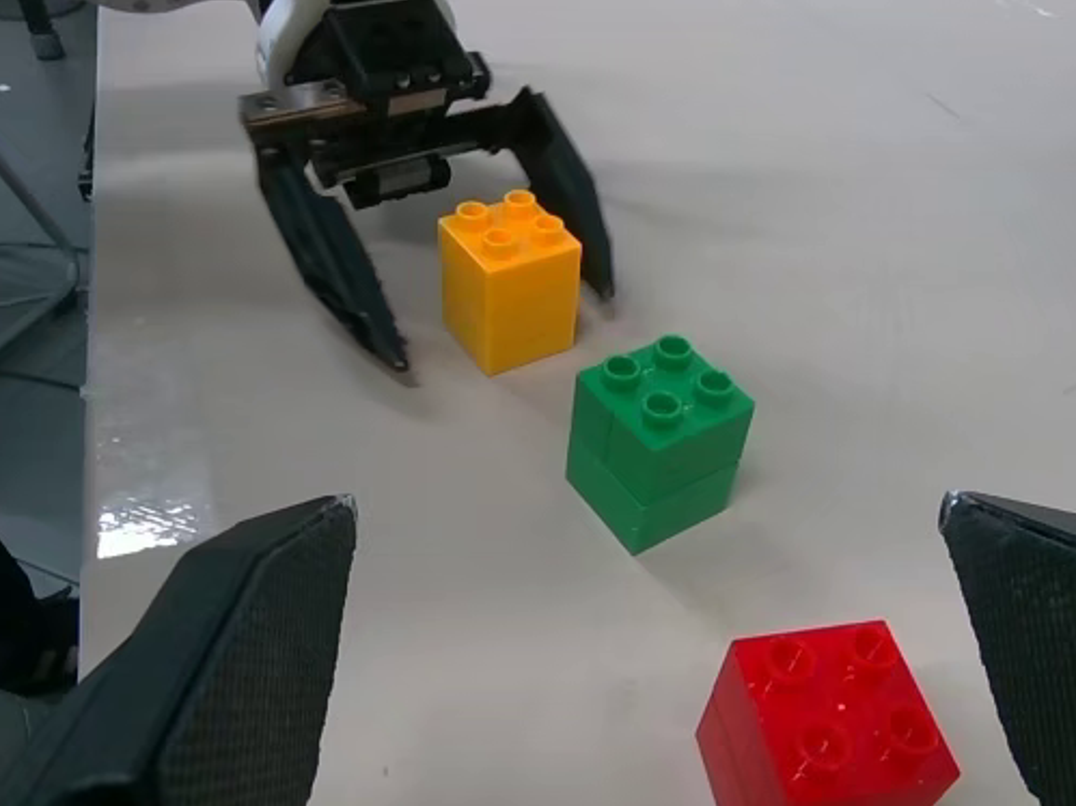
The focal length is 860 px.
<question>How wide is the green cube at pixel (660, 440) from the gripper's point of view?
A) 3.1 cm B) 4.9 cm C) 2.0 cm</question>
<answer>B)</answer>
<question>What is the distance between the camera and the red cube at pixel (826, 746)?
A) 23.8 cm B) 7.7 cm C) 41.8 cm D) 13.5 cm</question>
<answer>D)</answer>
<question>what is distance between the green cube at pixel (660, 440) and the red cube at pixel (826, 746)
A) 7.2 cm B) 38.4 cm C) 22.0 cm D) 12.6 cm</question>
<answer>A)</answer>
